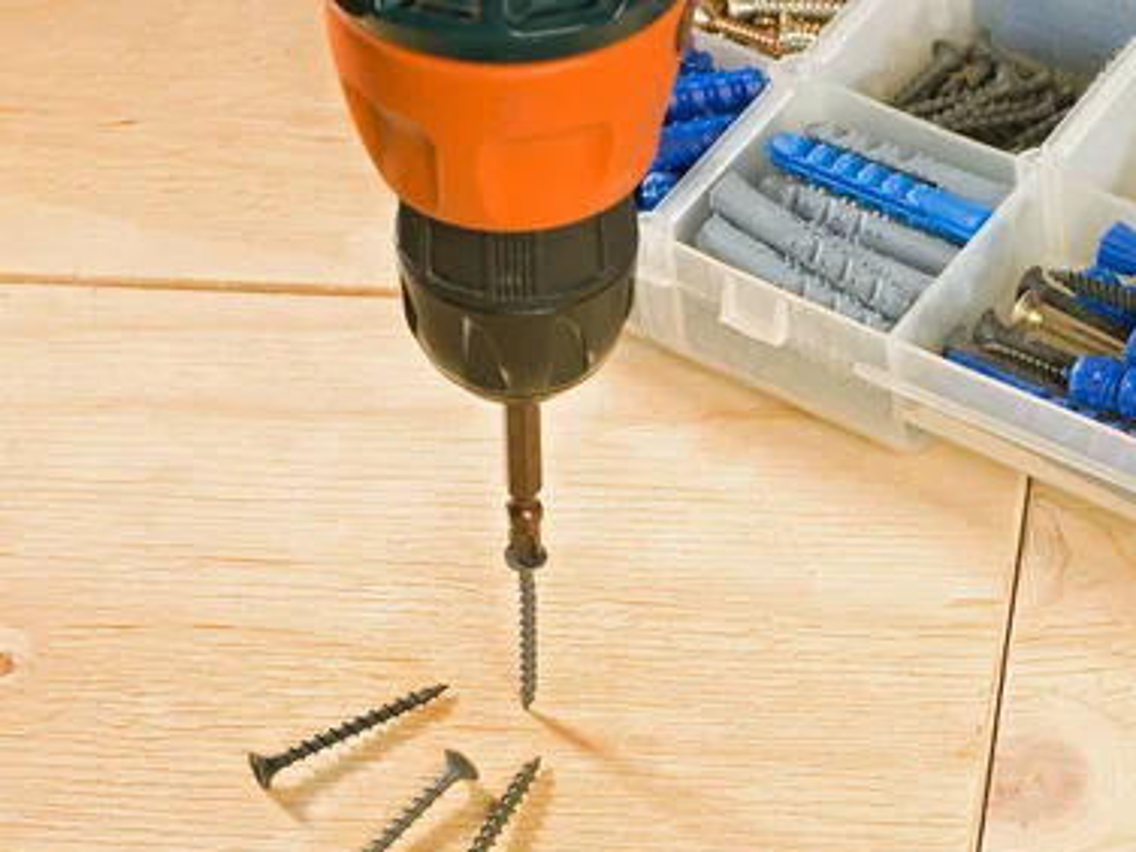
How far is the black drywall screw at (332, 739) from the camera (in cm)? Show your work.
Edges: (257, 784), (444, 684)
Real size ≈ 4.1 cm
Apparent size = sqrt((444 - 257)^2 + (784 - 684)^2) = 212 px
Focal length ≈ 4580 px
Depth = focal length * real size / apparent size = 4580 * 4.1 / 212 = 88.6 cm
